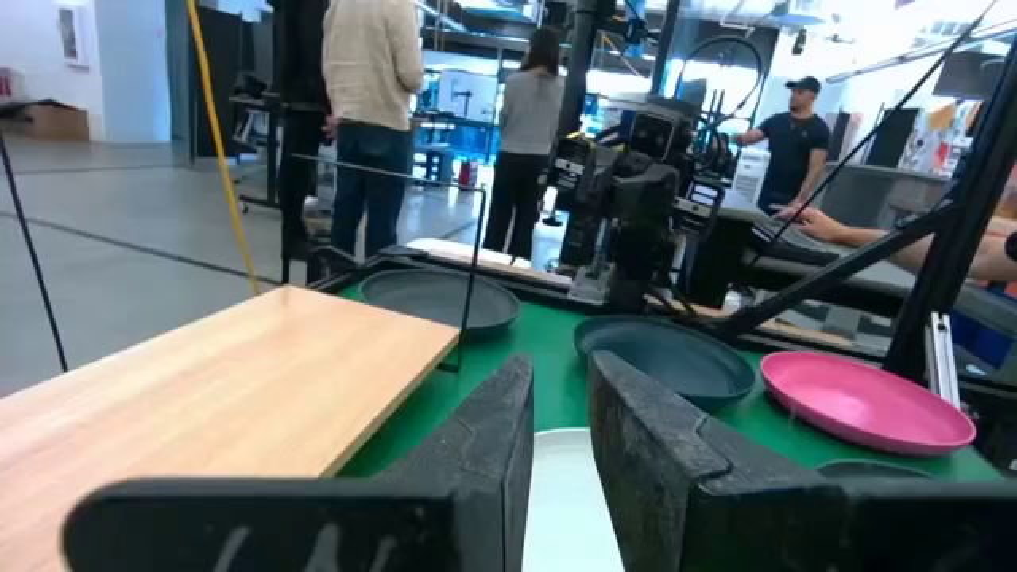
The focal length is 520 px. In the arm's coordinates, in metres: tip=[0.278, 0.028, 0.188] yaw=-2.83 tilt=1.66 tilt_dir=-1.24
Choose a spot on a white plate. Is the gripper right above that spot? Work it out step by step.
White plate: at (569, 531)
Going straight down, the gripper lands: below the image
Gap right in the image ≈ 0.057 m
Gap up in the image ≈ 0.190 m
Image right, in the arm's axes = (cos(yaw), sin(yaw)) = (cos(-2.83), sin(-2.83)) = (-0.952, -0.307)
Image up, in the arm's axes = (-sin(yaw), cos(yaw)) = (0.307, -0.952)
Move = gap right * image right + gap up * image up = 0.057 * (-0.952, -0.307) + 0.190 * (0.307, -0.952) = (0.004, -0.198) m
Goal = tip + move = (0.278, 0.028) + (0.004, -0.198) = (0.282, -0.170) m
Length of the move = sqrt(0.004^2 + (-0.198)^2) = 0.198 m
Lined up (within 0.02 m)? 0.198 >= 0.02, so no
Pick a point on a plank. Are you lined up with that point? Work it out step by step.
Plank: at (251, 396)
Going straight down, the gripper lands: below the image
Gap right in the image ≈ -0.177 m
Gap up in the image ≈ 0.230 m
Image right, in the arm's axes = (cos(yaw), sin(yaw)) = (cos(-2.83), sin(-2.83)) = (-0.952, -0.307)
Image up, in the arm's axes = (-sin(yaw), cos(yaw)) = (0.307, -0.952)
Move = gap right * image right + gap up * image up = -0.177 * (-0.952, -0.307) + 0.230 * (0.307, -0.952) = (0.239, -0.165) m
Goal = tip + move = (0.278, 0.028) + (0.239, -0.165) = (0.517, -0.137) m
Length of the move = sqrt(0.239^2 + (-0.165)^2) = 0.290 m
Lined up (within 0.02 m)? 0.290 >= 0.02, so no
